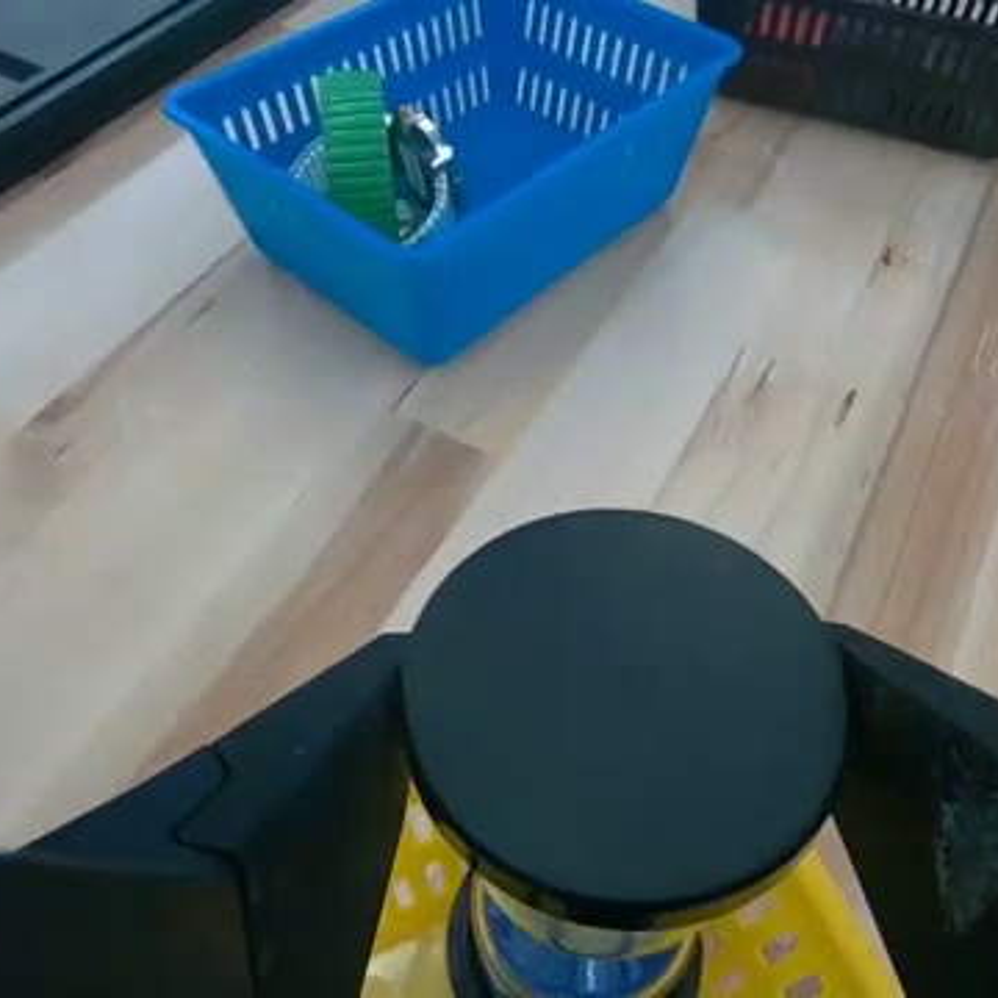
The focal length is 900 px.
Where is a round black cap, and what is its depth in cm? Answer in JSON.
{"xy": [627, 697], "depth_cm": 8.9}
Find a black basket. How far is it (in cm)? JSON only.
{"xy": [949, 73], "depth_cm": 32.9}
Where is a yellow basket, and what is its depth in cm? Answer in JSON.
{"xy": [788, 952], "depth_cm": 14.4}
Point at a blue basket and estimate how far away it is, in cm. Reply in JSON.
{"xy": [566, 84], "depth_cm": 34.1}
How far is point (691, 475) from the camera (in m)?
0.26
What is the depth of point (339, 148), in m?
0.25
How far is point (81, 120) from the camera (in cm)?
35.0
